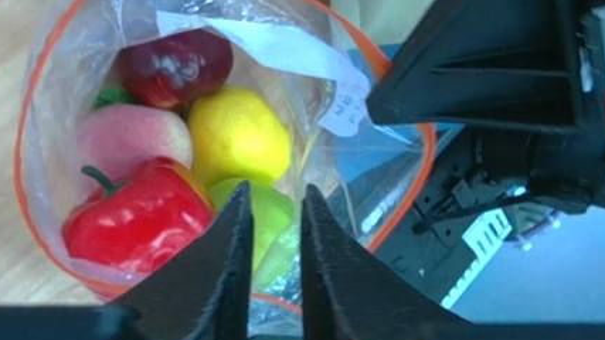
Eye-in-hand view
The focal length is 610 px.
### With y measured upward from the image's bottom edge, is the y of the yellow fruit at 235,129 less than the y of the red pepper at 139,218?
no

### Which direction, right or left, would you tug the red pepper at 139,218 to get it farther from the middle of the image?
left

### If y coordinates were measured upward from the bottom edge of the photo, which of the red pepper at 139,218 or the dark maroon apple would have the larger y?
the dark maroon apple

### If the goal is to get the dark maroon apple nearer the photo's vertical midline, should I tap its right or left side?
left

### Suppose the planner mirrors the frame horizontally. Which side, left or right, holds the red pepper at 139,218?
right

